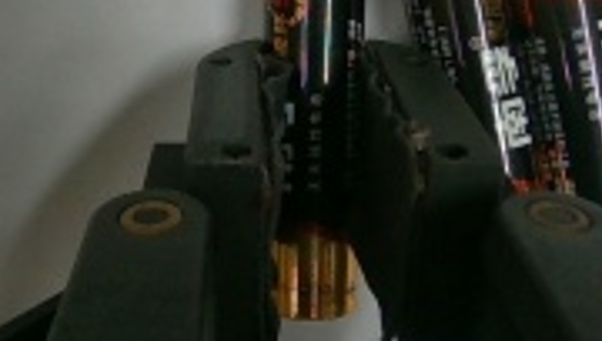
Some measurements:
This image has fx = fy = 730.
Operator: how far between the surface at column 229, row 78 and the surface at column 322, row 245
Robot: Measured in 3D, the distance from the surface at column 229, row 78 to the surface at column 322, row 245 is 2.5 cm.
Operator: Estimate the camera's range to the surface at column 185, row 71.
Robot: The distance between the lens and the surface at column 185, row 71 is 10.7 cm.
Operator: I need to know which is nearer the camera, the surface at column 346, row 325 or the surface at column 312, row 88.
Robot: Of the surface at column 346, row 325 and the surface at column 312, row 88, the shallower in depth is the surface at column 312, row 88.
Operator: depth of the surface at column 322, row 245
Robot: From the viewpoint of this photo, the surface at column 322, row 245 is 9.3 cm away.
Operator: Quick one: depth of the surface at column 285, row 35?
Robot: The camera sees the surface at column 285, row 35 at a depth of 8.9 cm.
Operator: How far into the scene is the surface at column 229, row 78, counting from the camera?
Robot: In this image, the depth of the surface at column 229, row 78 is roughly 8.3 cm.
